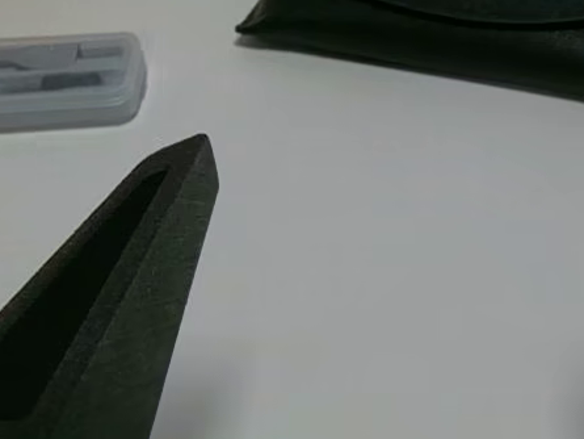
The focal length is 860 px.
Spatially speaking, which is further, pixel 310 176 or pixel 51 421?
pixel 310 176

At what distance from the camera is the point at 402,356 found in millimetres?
209

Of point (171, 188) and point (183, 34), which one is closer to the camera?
point (171, 188)

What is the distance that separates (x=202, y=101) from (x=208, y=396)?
0.392 ft

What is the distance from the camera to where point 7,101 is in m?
0.288

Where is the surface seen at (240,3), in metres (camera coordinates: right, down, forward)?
(-0.018, -0.084, 0.343)

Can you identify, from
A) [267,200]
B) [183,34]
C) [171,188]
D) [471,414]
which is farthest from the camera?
[183,34]

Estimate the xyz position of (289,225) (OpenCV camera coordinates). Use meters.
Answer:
(0.000, 0.002, 0.248)

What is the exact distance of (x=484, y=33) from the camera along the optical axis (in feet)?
0.911

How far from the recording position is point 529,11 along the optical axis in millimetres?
277

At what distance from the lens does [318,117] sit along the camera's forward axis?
0.930ft

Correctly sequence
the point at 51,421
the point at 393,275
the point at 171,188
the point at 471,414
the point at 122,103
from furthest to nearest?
the point at 122,103 > the point at 393,275 > the point at 471,414 > the point at 171,188 > the point at 51,421

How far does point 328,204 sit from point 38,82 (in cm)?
10.7

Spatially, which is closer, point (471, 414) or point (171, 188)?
point (171, 188)

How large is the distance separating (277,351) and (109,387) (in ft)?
0.398

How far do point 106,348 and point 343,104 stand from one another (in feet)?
0.666

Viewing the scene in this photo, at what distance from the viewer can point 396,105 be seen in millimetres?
285

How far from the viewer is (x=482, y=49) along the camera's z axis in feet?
0.915

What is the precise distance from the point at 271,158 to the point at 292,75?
0.149ft

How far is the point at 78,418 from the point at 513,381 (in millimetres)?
135

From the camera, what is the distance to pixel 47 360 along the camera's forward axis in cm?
9.7

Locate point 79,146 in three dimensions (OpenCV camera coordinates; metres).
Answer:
(-0.064, -0.023, 0.285)

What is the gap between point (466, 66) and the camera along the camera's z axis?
28.5cm
